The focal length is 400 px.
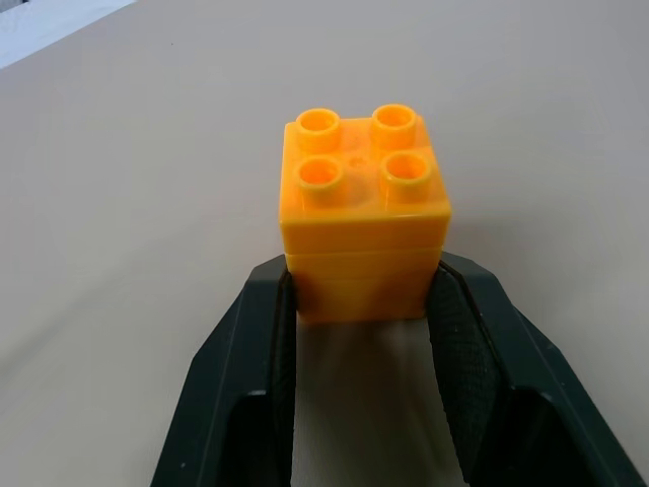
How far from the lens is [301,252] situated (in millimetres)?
78

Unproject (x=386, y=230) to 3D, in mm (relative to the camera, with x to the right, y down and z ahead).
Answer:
(11, -3, 74)

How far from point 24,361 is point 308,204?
0.280 ft

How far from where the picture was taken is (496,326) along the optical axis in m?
0.06

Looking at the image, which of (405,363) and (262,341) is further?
(405,363)

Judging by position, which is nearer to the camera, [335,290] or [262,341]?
[262,341]

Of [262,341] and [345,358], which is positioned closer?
[262,341]

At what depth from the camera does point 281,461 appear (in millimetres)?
66

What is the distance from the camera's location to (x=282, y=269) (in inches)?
3.34

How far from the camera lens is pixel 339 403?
3.37 inches

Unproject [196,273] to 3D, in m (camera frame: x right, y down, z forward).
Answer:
(-0.034, 0.007, 0.106)

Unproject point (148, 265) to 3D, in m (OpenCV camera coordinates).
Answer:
(-0.049, 0.006, 0.110)

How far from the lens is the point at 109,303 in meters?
0.10

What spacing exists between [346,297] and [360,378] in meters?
0.02

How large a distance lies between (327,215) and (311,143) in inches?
0.71

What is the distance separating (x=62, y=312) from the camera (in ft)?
0.34

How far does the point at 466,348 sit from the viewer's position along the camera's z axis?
0.07 metres

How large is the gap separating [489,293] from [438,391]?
1.08 inches

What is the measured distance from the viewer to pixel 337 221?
0.07 m

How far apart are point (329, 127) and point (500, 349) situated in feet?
0.17
